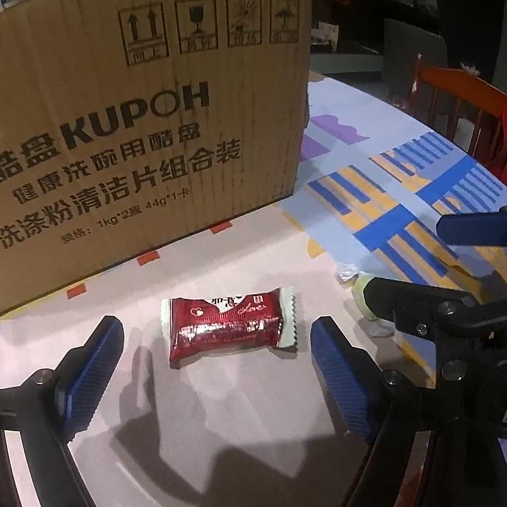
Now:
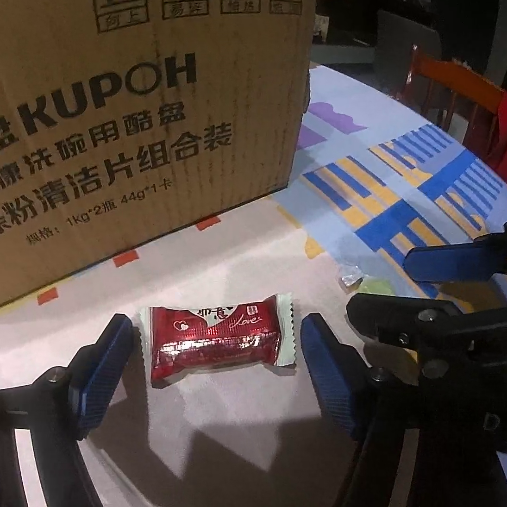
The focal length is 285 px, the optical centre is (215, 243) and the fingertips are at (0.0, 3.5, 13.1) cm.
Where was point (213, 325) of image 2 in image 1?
[224, 311]
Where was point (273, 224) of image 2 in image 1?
[279, 228]
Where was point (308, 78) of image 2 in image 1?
[307, 98]
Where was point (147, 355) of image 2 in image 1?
[167, 339]
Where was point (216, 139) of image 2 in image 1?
[227, 153]
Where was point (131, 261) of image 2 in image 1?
[152, 260]
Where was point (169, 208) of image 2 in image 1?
[186, 214]
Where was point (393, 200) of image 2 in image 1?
[391, 205]
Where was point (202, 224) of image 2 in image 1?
[216, 228]
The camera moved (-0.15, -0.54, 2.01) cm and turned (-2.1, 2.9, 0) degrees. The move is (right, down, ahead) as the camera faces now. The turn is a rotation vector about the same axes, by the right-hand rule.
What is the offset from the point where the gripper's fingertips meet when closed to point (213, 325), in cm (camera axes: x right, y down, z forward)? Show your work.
Match in image 1: (224, 311)
Lens distortion: small
With the camera's turn undone = (224, 311) rotated by (2.1, -2.9, 0) degrees = (210, 300)
Disparity in y = 300 - 325 = -25 px
Pixels from centre = 300 - 243 = 57 px
Depth = (focal length * move down - pixels from centre * move ahead) / disparity = (285 * (-0.54) - 57 * 2.01) / (-25) = (-153.9 - 114.57) / (-25) = -268.47 / (-25) = 10.7 cm
Right of the camera = (x - centre x) * depth / focal length = (213 - 215) * 10.7 / 285 = -0.1 cm
Down from the camera = (y - centre y) * depth / focal length = (325 - 243) * 10.7 / 285 = 3.1 cm
Offset = (right, down, depth) - fingertips = (-0.1, 3.1, 10.7) - (0.0, 3.5, 13.1) = (-0.1, -0.4, -2.4) cm
Between the fingers? yes
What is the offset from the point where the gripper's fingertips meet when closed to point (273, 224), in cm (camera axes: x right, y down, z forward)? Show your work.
Match in image 1: (279, 228)
Lens distortion: small
With the camera's turn undone = (279, 228) rotated by (2.1, -2.9, 0) degrees = (264, 218)
Disparity in x = 264 - 273 = -9 px, too small to triangulate
Depth by eye: about 16.0 cm
Right of the camera = (x - centre x) * depth / focal length = (273 - 215) * 16.0 / 285 = 3.3 cm
Down from the camera = (y - centre y) * depth / focal length = (224 - 243) * 16.0 / 285 = -1.1 cm
Offset = (right, down, depth) - fingertips = (3.3, -1.1, 16.0) - (0.0, 3.5, 13.1) = (3.3, -4.6, 2.9) cm
Between the fingers? no
